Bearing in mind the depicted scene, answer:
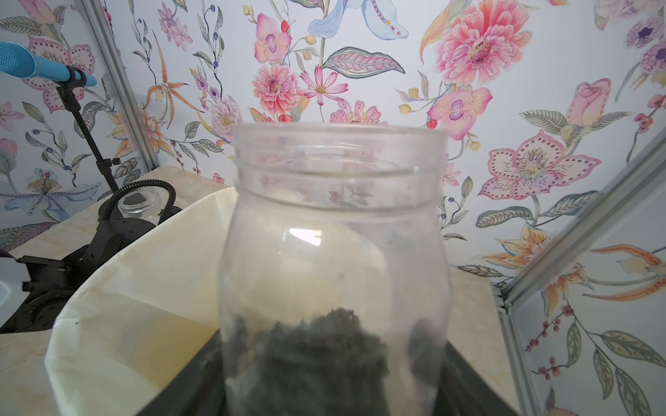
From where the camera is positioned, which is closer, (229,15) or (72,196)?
(229,15)

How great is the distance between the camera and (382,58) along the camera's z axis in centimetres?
45.2

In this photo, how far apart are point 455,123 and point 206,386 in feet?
1.75

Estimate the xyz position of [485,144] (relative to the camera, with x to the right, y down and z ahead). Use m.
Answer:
(0.324, -0.104, 0.468)

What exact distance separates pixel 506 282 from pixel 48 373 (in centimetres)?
81.5

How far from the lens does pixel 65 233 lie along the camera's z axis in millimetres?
592

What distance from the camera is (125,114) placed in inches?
29.37

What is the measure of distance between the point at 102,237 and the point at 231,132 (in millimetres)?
411

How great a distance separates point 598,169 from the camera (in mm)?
430

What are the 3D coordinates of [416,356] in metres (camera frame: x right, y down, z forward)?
(0.027, 0.044, 0.070)

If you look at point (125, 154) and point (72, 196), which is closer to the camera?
point (72, 196)

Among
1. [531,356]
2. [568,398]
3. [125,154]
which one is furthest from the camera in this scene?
[125,154]

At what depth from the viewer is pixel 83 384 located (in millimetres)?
158

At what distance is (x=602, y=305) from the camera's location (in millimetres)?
420

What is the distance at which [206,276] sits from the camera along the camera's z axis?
1.050ft

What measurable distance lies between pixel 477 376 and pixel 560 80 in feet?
1.73

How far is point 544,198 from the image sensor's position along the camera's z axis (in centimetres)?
48.5

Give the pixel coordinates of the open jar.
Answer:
(335, 252)
